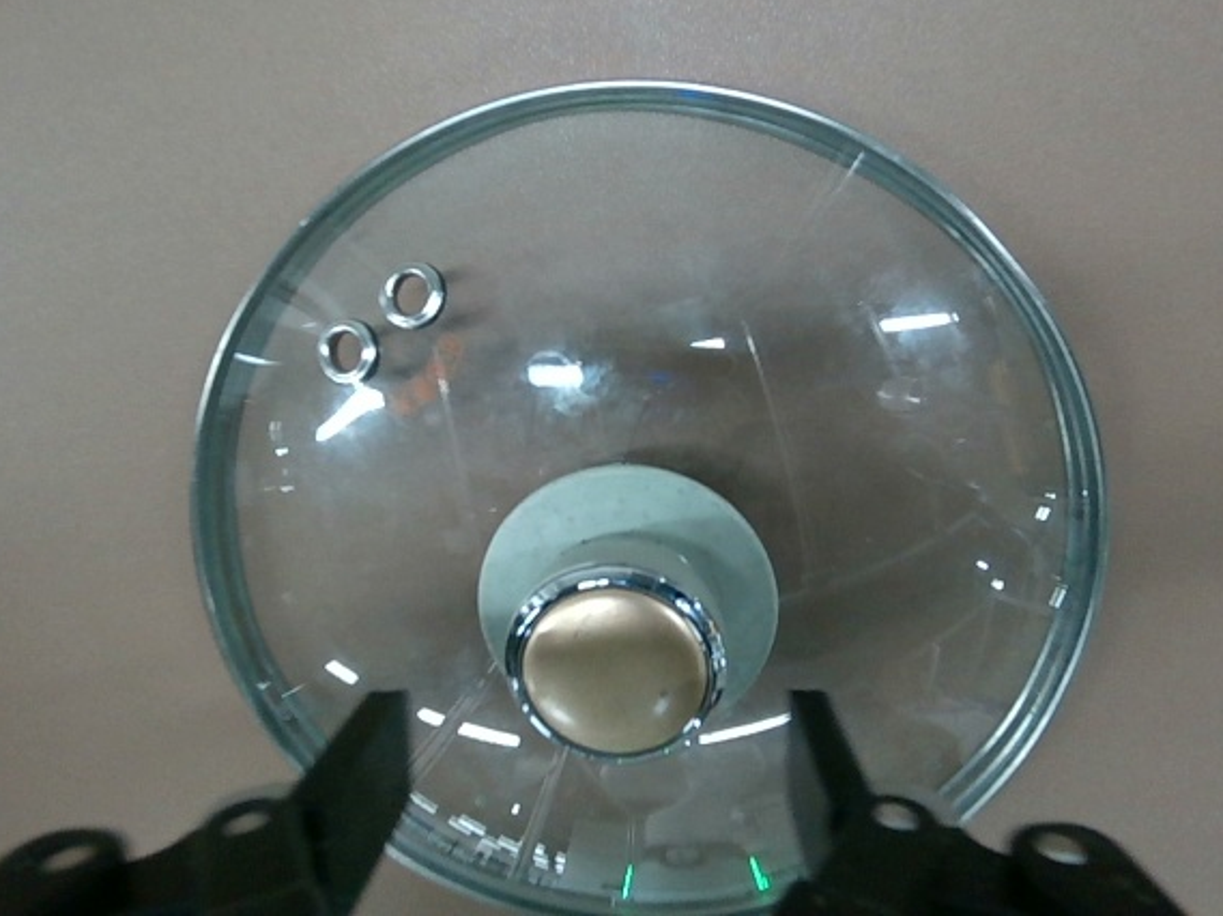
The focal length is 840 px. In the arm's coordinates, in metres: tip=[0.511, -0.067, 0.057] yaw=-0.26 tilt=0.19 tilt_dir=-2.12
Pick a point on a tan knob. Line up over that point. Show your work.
Tan knob: pixel (615, 667)
Spot straight below the gripper: (600, 703)
Offset right in the picture ≈ 0.003 m
Offset up in the picture ≈ 0.008 m
Picture right, in the arm's axes = (cos(yaw), sin(yaw)) = (cos(-0.26), sin(-0.26)) = (0.966, -0.257)
Picture up, in the arm's axes = (-sin(yaw), cos(yaw)) = (0.257, 0.966)
Move = offset right · picture right + offset up · picture up = 0.003 · (0.966, -0.257) + 0.008 · (0.257, 0.966) = (0.005, 0.007) m
Goal = tip + move = (0.511, -0.067) + (0.005, 0.007) = (0.516, -0.060) m
Length of the move = √(0.005² + 0.007²) = 0.009 m
Lined up before the move (within 0.02 m)? 0.009 < 0.02, so yes
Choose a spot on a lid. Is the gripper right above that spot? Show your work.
Lid: pixel (688, 297)
Spot straight below the gripper: (600, 703)
Offset right in the picture ≈ 0.018 m
Offset up in the picture ≈ 0.074 m
Picture right, in the arm's axes = (cos(yaw), sin(yaw)) = (cos(-0.26), sin(-0.26)) = (0.966, -0.257)
Picture up, in the arm's axes = (-sin(yaw), cos(yaw)) = (0.257, 0.966)
Move = offset right · picture right + offset up · picture up = 0.018 · (0.966, -0.257) + 0.074 · (0.257, 0.966) = (0.036, 0.067) m
Goal = tip + move = (0.511, -0.067) + (0.036, 0.067) = (0.547, 0.000) m
Length of the move = √(0.036² + 0.067²) = 0.076 m
Lined up (within 0.02 m)? 0.076 ≥ 0.02, so no
